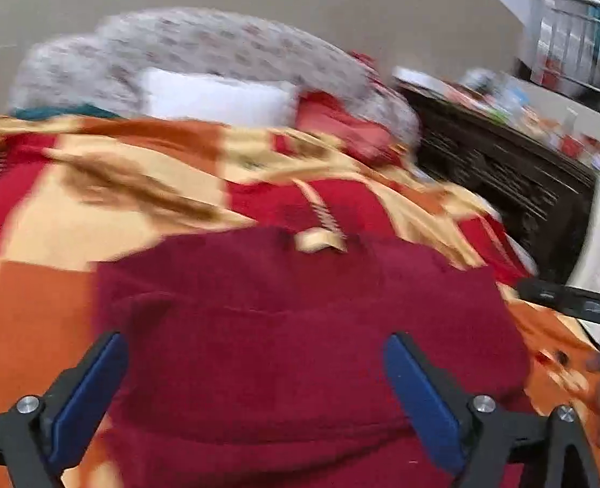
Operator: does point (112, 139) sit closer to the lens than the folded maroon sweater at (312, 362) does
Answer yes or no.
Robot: No.
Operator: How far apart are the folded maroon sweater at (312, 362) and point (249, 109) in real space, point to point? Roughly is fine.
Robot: 718mm.
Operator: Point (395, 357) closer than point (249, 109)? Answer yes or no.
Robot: Yes.
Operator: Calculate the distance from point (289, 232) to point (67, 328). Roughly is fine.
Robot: 218mm.
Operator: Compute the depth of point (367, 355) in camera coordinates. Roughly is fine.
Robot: 252mm.
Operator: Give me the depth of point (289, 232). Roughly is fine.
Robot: 324mm.
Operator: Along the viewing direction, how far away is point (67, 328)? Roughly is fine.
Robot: 192mm.
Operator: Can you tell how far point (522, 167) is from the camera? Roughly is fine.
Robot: 936mm.
